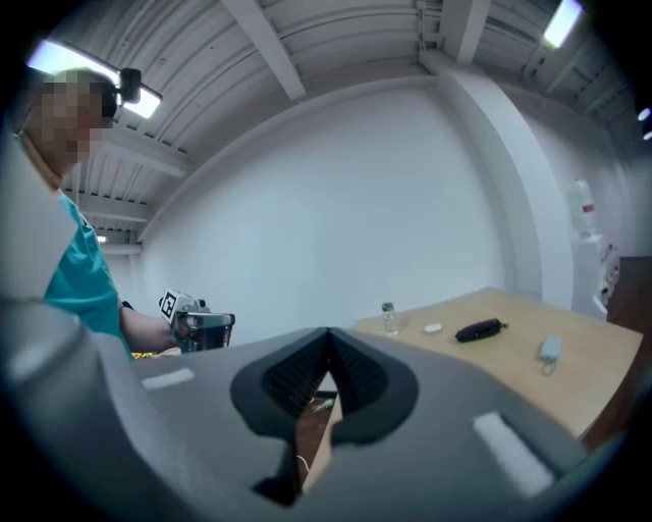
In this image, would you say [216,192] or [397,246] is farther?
[216,192]

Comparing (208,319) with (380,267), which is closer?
(208,319)

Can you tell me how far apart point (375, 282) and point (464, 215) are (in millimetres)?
747

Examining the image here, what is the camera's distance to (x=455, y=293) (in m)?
0.83

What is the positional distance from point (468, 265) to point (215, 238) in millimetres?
2088

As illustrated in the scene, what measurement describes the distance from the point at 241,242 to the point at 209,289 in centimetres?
70.0

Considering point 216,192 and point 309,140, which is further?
point 216,192

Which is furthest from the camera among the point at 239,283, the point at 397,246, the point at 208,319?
the point at 239,283

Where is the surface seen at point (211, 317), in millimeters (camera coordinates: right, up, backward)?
(-232, -118, -250)

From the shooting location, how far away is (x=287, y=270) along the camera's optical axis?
3.644 ft

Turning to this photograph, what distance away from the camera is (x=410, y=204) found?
34.79 inches

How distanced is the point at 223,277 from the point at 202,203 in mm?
872

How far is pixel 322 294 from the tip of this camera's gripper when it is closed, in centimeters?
96.8

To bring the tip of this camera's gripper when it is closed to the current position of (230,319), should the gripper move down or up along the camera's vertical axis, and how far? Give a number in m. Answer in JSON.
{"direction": "down", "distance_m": 0.071}

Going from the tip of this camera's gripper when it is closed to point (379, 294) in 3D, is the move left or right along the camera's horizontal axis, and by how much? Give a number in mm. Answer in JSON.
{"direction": "right", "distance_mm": 336}

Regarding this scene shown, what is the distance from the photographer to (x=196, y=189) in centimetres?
137.9

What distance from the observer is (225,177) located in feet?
4.08

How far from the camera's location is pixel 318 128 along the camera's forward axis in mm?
1000

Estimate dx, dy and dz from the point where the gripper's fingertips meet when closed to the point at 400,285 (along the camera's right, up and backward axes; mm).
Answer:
(467, -125, -815)

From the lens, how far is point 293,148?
1056 mm

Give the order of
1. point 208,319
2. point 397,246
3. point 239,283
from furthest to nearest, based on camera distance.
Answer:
point 239,283, point 397,246, point 208,319

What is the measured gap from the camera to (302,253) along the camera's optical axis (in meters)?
1.08

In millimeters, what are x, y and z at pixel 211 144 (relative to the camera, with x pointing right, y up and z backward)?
(-1233, 1197, -1158)

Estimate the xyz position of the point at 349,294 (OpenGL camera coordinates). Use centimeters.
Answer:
(14.1, -24.1, -100.6)

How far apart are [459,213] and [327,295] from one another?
1.05m

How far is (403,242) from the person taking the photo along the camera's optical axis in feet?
2.97

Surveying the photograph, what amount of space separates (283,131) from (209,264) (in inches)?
57.05
